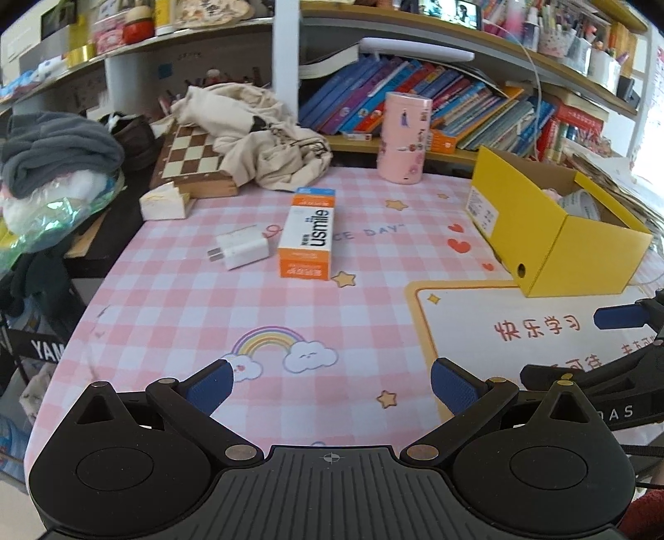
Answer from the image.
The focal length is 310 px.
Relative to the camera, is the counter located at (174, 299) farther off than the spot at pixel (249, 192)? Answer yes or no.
no
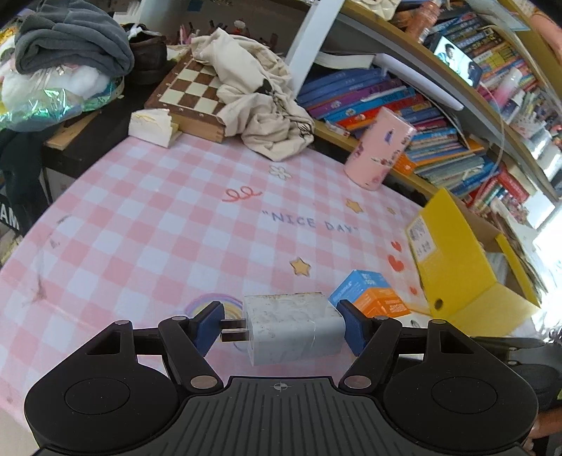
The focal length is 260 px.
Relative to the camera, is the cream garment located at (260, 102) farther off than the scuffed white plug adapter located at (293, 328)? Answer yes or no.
yes
